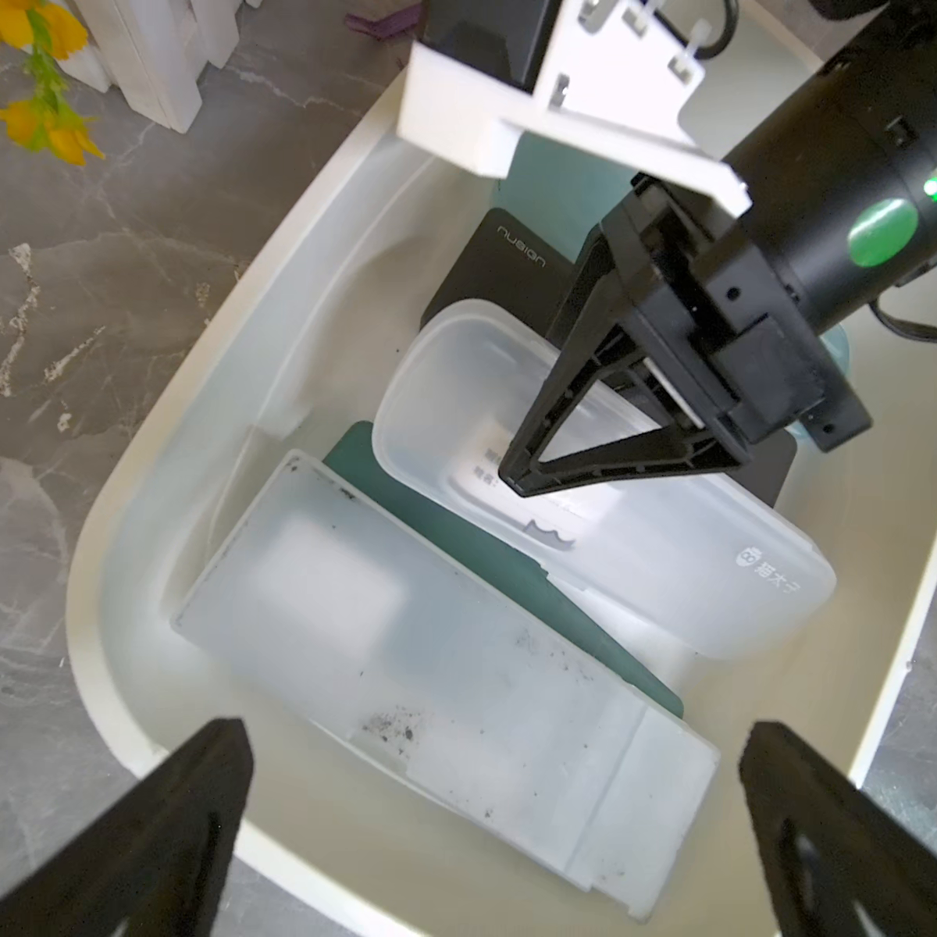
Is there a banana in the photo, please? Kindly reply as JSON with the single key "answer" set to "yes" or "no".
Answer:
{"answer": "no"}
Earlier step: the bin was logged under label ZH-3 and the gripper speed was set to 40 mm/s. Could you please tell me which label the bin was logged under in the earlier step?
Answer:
ZH-3
Whats the length of the frosted rectangular case at pixel <422, 672>
Answer:
21.0 centimeters
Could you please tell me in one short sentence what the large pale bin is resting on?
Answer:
The pale bin is resting on a grey marble-patterned surface.
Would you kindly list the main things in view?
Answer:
Robot gripper, pale bin, plastic cases, yellow flowers, white fence
